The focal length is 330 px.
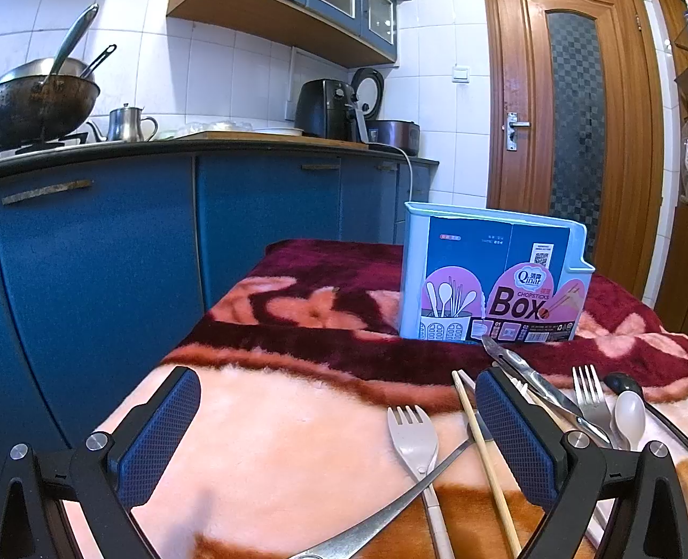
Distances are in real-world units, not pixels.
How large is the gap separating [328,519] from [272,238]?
26.66 inches

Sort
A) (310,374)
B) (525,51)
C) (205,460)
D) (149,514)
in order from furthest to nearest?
(525,51)
(310,374)
(205,460)
(149,514)

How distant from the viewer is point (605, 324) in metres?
0.310

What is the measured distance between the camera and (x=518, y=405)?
8.1cm

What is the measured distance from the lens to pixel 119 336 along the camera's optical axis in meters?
0.472

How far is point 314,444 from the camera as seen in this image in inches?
6.40

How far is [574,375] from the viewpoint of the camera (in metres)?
0.188

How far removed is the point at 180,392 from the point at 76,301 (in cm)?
47.8

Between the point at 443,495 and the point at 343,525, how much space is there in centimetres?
5.0

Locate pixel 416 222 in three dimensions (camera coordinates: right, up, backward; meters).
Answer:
(0.056, 0.044, -0.248)

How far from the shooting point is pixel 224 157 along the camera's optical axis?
1.902 feet

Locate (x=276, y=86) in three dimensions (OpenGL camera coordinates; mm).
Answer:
(-289, 825, -1222)

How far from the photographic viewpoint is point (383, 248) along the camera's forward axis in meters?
0.563

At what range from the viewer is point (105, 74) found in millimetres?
647

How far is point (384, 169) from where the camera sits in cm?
112.0

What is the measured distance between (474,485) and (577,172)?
1485 mm

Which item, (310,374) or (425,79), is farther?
(425,79)

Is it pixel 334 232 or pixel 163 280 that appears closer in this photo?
pixel 163 280

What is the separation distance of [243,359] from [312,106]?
3.721 feet

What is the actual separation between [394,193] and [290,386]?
3.661 ft

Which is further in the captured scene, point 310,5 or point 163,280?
point 310,5

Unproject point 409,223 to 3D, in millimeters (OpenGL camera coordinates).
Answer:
(52, 45, -256)

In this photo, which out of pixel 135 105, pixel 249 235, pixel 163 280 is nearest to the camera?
pixel 163 280
